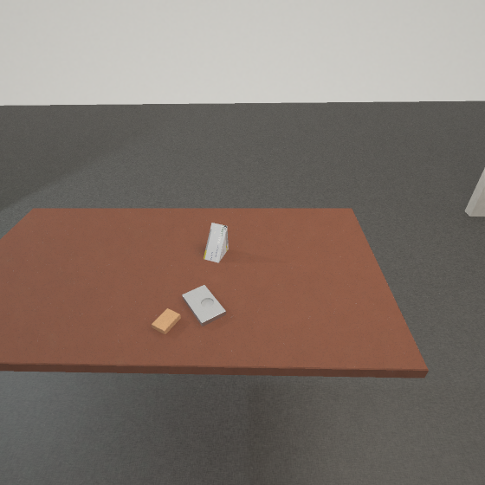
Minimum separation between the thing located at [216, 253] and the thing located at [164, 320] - 197 millimeters
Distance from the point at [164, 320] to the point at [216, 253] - 244 millimeters
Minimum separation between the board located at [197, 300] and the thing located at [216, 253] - 99 millimeters
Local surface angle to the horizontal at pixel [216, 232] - 51°
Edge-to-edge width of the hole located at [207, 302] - 30 millimeters
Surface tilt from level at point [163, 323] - 1°
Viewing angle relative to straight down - 53°
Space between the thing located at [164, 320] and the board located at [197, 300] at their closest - 28 millimeters
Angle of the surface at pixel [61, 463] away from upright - 90°
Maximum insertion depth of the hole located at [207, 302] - 5 millimeters
